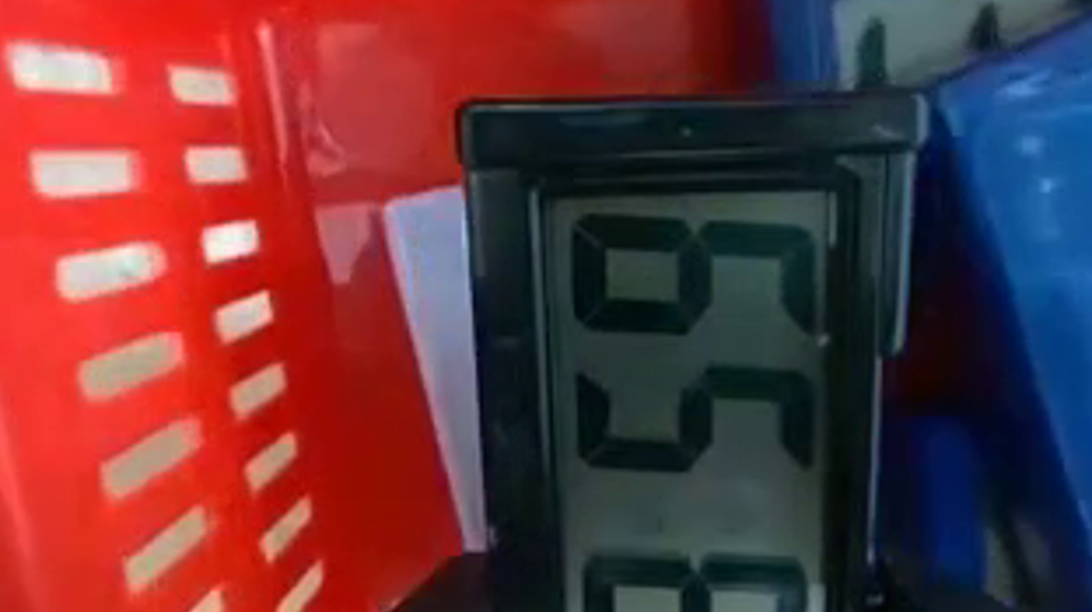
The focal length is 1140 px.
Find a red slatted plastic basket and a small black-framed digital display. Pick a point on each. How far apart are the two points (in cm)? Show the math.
Red slatted plastic basket: pixel (169, 5), depth ≈ 9.6 cm
Small black-framed digital display: pixel (684, 222), depth ≈ 8.8 cm
Offset across the image ≈ 4.7 cm
Depth offset = 9.6 - 8.8 = 0.8 cm
Straight-line distance = √(offset across the image² + depth offset²) = √(4.7² + 0.8²) = 4.8 cm
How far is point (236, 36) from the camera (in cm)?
10.9
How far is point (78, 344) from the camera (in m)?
0.076
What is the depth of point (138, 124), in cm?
8.8
